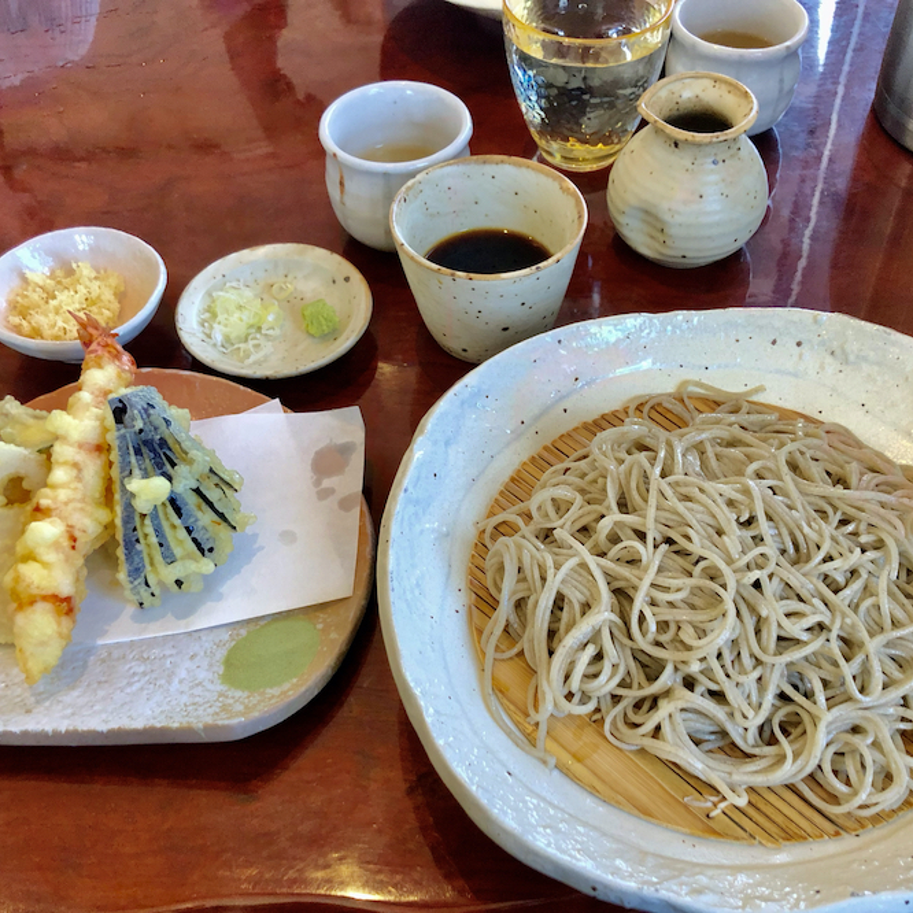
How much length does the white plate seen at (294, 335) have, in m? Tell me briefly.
That's around 0.09 m.

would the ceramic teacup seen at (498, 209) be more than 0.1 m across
no

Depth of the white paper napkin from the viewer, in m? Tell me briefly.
The depth is 0.36 m.

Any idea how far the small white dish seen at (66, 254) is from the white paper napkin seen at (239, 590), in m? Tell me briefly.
About 0.20 m.

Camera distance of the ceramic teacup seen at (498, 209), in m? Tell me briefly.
0.44 m from the camera.

